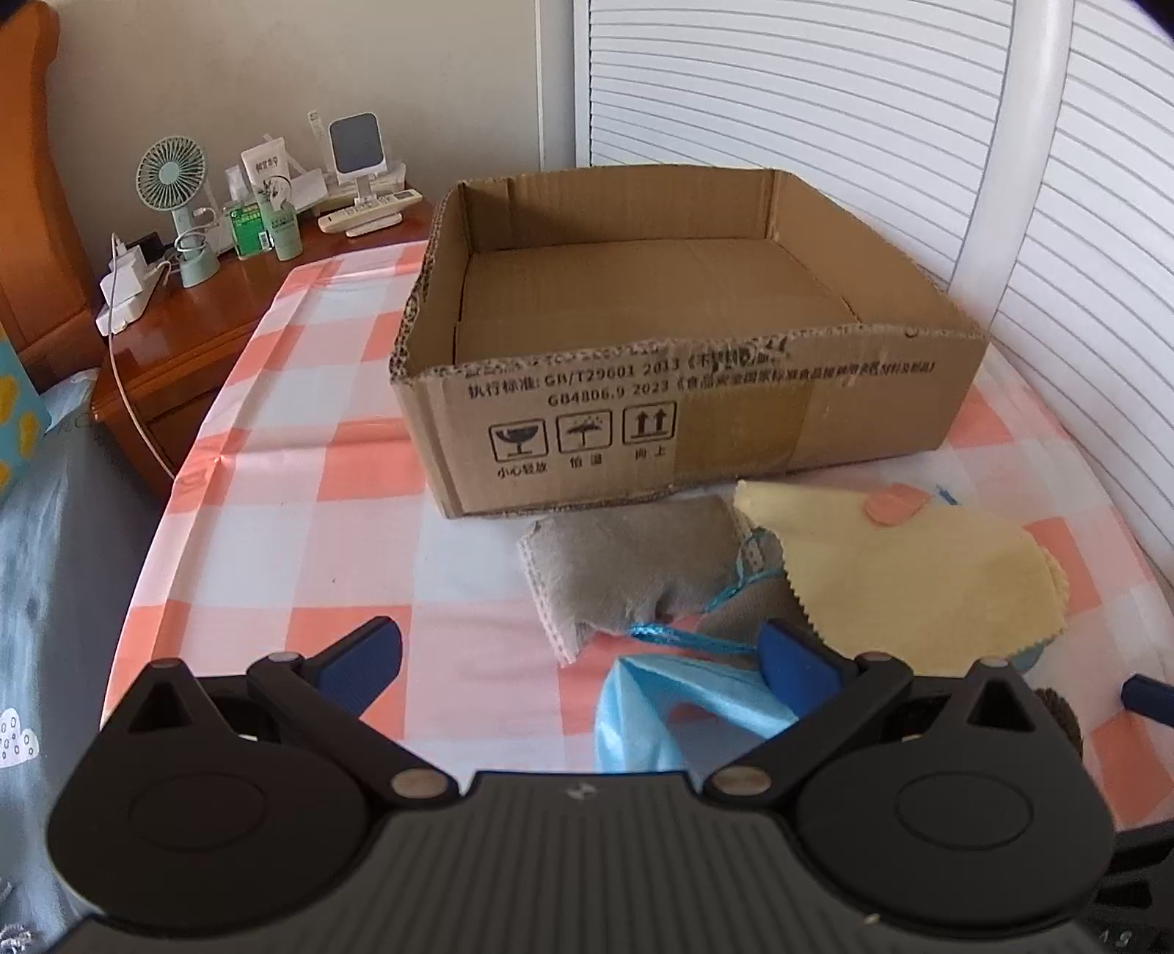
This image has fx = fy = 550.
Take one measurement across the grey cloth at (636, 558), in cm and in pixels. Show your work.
Physical size ~ 8.3 cm
Edge pixels: (535, 599), (733, 520)
Size in the image = sqrt((733 - 535)**2 + (599 - 520)**2) = 213 px
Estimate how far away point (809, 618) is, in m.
0.157
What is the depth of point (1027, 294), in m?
0.308
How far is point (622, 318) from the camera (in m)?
0.302
